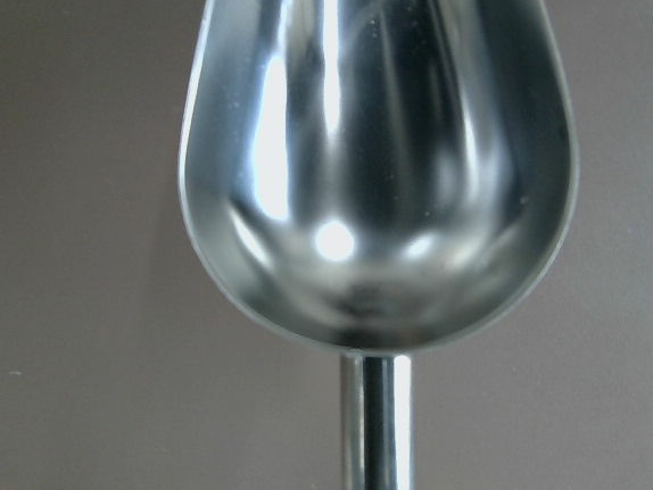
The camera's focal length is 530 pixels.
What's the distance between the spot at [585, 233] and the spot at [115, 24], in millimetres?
284 mm.
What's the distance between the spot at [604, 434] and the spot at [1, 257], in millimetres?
382 mm.
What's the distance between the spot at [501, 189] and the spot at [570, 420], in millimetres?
240 mm.
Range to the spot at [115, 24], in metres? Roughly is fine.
0.27 m.
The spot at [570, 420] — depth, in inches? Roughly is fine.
13 in.
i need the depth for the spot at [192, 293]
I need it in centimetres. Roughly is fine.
30 cm.
